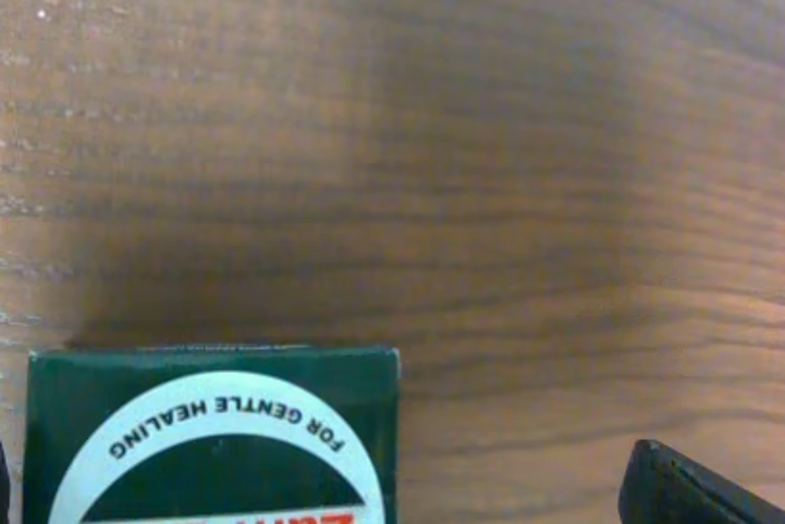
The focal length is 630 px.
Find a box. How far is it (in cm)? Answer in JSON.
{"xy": [210, 452], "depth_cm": 9.6}
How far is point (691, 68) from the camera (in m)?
0.170
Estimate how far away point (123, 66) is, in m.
0.135
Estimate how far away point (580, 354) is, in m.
0.152
